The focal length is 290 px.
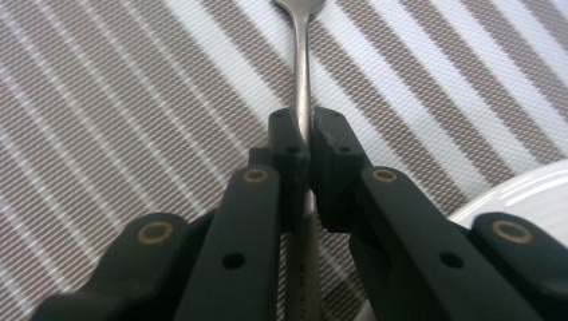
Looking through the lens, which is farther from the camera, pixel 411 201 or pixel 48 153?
pixel 48 153

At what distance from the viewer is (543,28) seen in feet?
0.418

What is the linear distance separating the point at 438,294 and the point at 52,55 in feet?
0.471

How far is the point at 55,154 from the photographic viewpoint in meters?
0.105

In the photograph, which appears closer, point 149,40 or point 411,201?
point 411,201

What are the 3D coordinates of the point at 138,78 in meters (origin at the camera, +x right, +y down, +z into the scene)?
(-0.056, -0.032, 0.111)

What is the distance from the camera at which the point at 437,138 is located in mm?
118

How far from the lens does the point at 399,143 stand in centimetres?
11.7

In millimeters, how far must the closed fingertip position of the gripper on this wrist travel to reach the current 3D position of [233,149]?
24

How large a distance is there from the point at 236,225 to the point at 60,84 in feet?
0.318

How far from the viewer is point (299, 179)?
8.5 centimetres

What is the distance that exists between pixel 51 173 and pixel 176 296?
3.21 inches

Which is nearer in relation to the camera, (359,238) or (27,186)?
(359,238)

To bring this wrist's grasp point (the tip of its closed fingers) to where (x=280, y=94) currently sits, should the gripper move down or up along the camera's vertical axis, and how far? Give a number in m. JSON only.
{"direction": "up", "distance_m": 0.021}

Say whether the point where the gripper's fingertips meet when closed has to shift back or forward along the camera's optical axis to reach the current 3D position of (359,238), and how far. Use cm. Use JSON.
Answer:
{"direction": "back", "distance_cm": 2.8}

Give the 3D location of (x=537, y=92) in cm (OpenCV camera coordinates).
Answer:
(10.9, -2.9, 12.4)

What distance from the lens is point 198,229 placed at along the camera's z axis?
7.0 centimetres

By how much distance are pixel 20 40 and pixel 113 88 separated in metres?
0.039

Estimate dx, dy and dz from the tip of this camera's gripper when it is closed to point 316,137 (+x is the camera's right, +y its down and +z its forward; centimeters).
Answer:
(0.6, -0.3, -1.3)

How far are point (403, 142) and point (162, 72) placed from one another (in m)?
0.099

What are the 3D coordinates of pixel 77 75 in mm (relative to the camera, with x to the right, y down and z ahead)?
(-79, -32, 110)

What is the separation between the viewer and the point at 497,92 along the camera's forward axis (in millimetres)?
122

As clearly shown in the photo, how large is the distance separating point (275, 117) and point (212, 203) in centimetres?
4.0

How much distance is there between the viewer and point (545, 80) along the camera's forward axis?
0.408 ft

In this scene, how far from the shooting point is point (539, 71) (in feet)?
0.409
